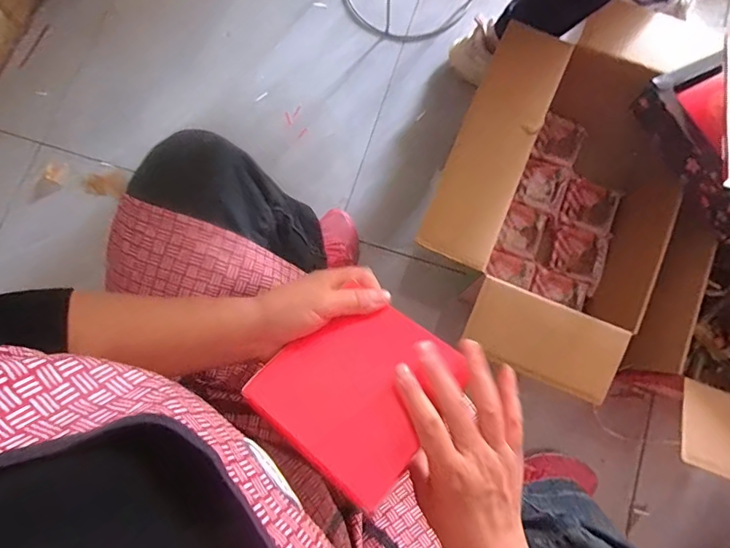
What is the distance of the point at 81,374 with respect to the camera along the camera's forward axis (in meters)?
0.23

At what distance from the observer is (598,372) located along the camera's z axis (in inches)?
24.08

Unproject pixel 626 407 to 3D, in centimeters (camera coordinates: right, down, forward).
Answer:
(44.8, 22.9, 79.7)

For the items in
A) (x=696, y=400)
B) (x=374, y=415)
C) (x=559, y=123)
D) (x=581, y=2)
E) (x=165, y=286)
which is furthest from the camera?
(x=559, y=123)

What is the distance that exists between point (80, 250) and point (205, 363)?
752 millimetres

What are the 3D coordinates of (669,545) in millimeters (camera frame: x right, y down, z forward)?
(499, 444, 762)

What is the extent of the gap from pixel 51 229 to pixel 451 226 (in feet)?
2.57

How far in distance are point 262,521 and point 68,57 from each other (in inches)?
45.15

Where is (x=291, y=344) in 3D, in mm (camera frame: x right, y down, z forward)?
(-58, 56, 370)

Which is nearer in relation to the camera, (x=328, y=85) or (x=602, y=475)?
(x=602, y=475)

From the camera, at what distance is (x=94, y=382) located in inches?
9.20

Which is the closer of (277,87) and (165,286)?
(165,286)

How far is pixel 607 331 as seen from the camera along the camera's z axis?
61.7 cm

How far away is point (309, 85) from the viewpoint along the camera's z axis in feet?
2.97

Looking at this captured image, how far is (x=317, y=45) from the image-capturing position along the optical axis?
925 mm

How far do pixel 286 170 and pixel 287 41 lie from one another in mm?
266

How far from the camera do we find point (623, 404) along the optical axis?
0.80m

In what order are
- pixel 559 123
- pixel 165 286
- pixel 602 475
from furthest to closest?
pixel 559 123
pixel 602 475
pixel 165 286

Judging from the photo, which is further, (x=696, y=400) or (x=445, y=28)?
(x=445, y=28)

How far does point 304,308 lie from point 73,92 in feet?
2.97

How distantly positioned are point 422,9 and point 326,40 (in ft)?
0.67

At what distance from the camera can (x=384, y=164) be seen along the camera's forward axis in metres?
0.88

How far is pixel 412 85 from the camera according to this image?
912 millimetres
